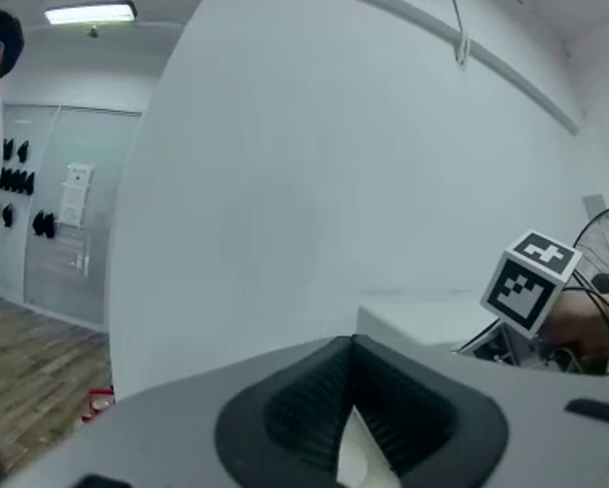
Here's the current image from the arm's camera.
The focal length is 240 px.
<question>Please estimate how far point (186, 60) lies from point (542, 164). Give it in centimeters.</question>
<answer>158.6 centimeters.</answer>
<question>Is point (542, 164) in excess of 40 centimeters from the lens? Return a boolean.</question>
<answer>True</answer>
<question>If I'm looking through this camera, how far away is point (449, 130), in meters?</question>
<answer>0.700 meters.</answer>
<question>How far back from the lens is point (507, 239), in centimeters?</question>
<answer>75.6 centimeters.</answer>
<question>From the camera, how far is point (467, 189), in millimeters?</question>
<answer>713 millimeters.</answer>
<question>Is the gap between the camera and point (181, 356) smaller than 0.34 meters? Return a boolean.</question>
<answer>False</answer>
